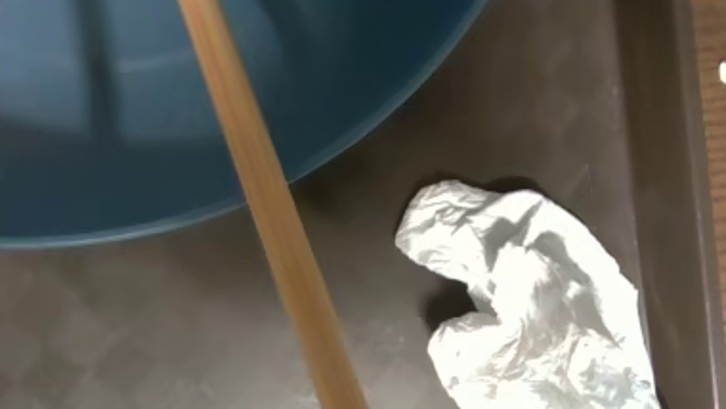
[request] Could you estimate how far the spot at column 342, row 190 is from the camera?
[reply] about 16.8 centimeters
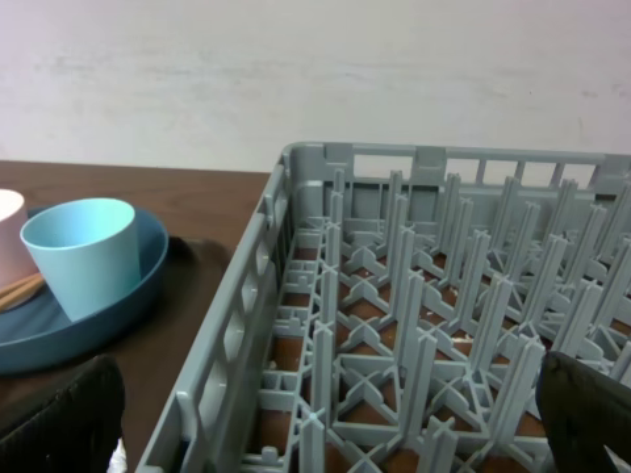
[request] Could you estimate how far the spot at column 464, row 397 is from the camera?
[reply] about 26.5 centimeters
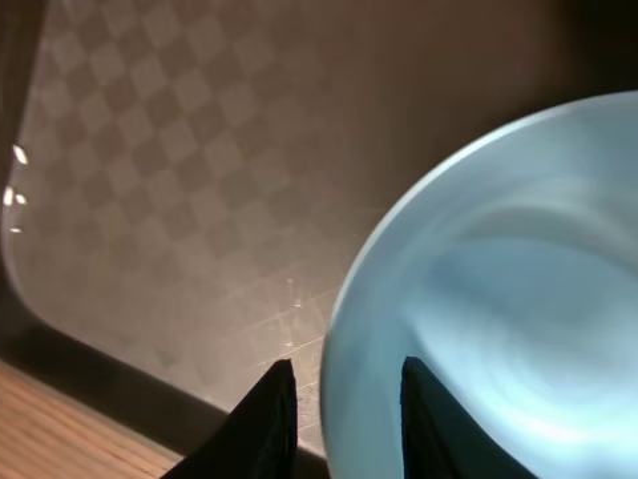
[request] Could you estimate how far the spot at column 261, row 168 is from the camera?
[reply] about 14.2 centimeters
